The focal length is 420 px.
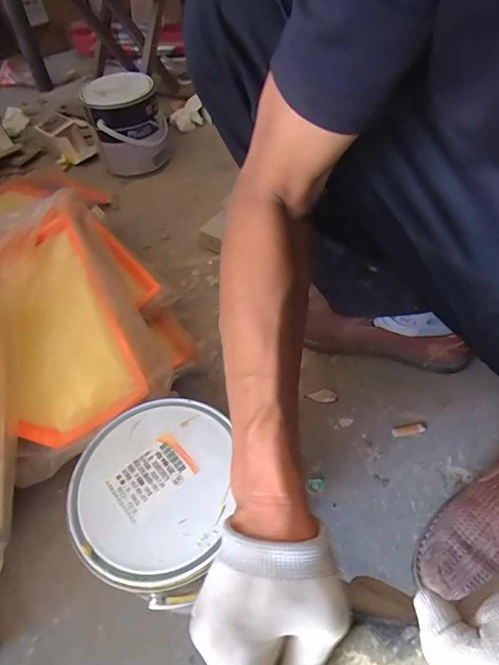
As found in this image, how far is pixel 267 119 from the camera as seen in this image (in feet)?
1.03

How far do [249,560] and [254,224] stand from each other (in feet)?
0.77

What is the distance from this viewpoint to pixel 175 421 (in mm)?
388

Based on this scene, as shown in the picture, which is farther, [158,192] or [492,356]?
[158,192]

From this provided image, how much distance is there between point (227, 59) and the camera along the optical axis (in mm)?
334

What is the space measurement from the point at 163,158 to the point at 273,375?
0.85 m

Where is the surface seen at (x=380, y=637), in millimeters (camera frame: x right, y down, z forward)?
(81, 187, 259)

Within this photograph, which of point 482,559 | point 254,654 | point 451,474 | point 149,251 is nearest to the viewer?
point 254,654

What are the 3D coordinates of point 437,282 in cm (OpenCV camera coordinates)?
(18.7, -5.0, 41.8)

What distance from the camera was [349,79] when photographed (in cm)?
25.2

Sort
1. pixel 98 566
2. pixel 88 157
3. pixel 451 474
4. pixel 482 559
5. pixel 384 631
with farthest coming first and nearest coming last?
pixel 88 157 → pixel 451 474 → pixel 482 559 → pixel 98 566 → pixel 384 631

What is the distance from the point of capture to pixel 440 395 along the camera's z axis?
567mm

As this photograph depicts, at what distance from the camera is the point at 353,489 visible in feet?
1.63

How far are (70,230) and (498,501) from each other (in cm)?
57.1

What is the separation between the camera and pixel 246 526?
0.28 m

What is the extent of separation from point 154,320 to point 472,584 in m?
0.48

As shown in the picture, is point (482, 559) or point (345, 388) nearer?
point (482, 559)

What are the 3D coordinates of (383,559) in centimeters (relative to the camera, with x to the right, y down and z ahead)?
(14.3, 24.3, 45.1)

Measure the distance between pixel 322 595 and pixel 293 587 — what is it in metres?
0.02

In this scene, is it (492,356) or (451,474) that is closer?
(492,356)

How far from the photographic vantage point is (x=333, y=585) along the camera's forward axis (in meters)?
0.25

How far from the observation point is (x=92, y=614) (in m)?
0.44

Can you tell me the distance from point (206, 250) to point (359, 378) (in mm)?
366
